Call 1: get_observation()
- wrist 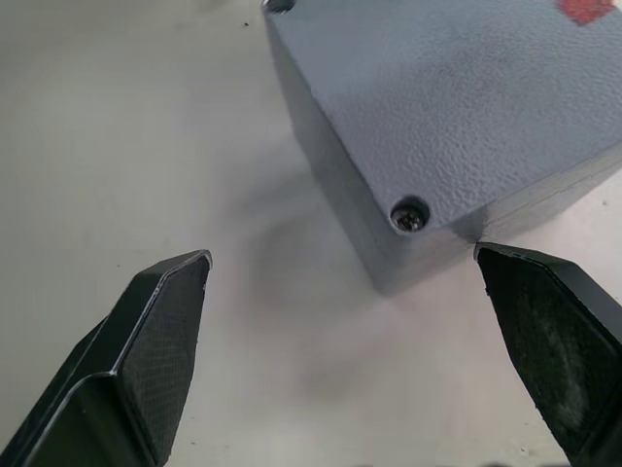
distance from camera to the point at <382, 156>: 8.4 centimeters
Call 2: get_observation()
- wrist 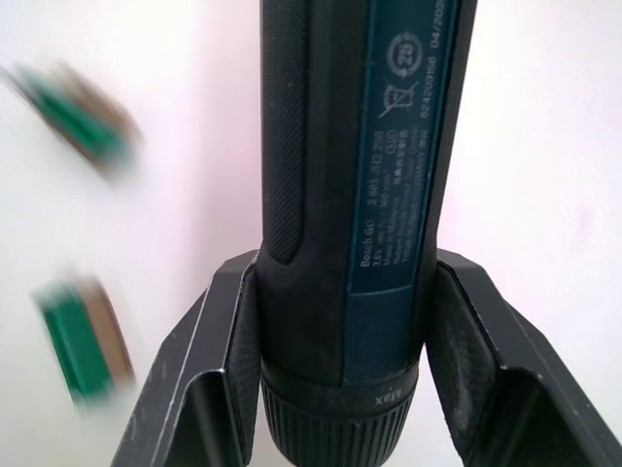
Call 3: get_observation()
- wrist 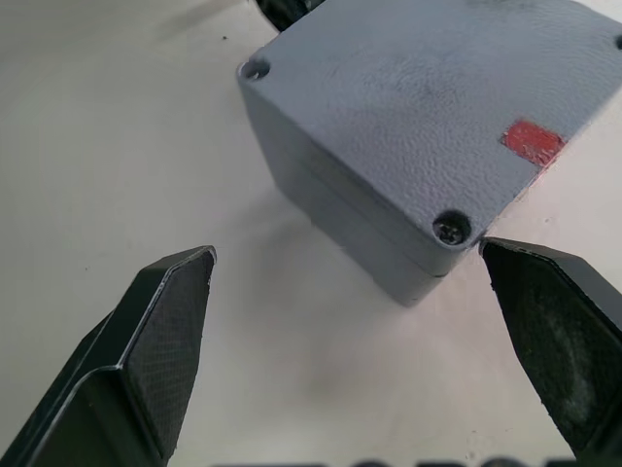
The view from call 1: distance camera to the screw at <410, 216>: 8.0 centimeters
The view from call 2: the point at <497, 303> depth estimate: 6.7 centimeters
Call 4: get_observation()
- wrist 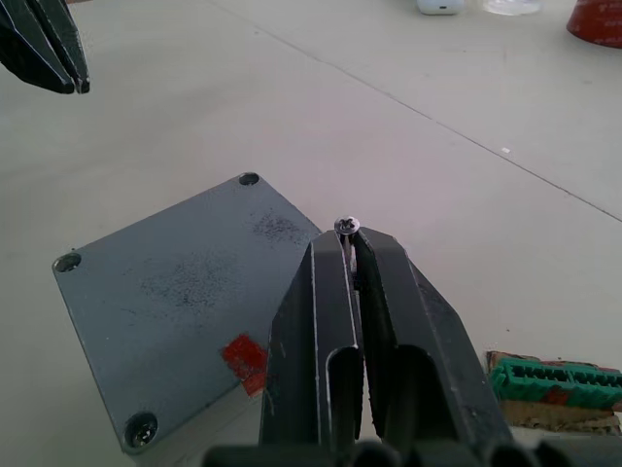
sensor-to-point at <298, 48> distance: 39.2 centimeters
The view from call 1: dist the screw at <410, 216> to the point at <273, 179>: 9.0 centimeters
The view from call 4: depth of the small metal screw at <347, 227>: 10.1 centimeters
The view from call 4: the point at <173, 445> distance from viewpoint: 9.3 centimeters
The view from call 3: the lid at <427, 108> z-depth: 9.9 centimeters
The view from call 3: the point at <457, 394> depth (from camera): 12.6 centimeters
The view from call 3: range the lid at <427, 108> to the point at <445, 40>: 2.6 centimeters
